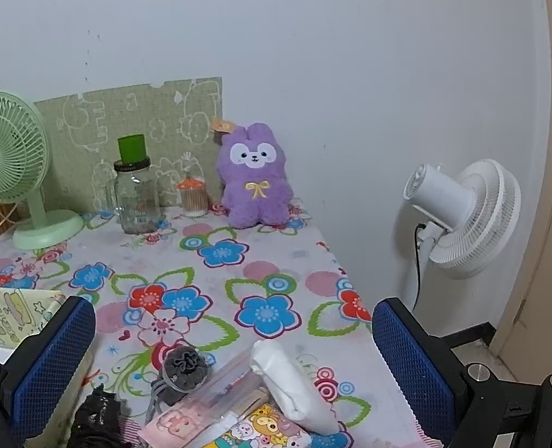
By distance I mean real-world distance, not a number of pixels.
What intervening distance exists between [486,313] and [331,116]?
104.8 cm

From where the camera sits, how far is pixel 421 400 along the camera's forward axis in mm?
76

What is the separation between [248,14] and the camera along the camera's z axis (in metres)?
0.603

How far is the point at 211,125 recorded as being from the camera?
2.257 feet

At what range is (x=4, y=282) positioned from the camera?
16.75 inches

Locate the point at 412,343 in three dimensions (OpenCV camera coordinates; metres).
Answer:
(0.039, 0.034, 0.086)

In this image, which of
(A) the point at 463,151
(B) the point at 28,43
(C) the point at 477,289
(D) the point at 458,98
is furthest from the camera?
(C) the point at 477,289

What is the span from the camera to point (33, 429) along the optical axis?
0.178 feet

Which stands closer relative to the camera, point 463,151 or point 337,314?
point 337,314

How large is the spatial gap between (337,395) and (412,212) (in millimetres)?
683

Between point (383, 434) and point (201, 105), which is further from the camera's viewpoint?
point (201, 105)

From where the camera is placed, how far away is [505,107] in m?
0.797

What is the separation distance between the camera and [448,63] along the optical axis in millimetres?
717

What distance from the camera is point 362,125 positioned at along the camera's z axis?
746 millimetres

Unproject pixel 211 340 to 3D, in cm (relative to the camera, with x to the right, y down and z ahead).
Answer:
(-7.0, 13.3, 35.9)

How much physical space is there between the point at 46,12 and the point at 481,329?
1.795 metres

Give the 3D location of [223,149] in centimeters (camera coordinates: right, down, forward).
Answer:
(-10.5, -15.0, 65.6)

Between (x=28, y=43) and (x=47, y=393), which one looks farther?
(x=28, y=43)

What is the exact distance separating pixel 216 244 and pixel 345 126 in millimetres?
407

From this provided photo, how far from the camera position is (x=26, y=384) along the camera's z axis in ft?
0.185

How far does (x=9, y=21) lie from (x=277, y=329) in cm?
85.4

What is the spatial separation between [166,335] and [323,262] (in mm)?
263

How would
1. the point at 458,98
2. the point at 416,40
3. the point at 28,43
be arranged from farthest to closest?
the point at 458,98 > the point at 416,40 > the point at 28,43
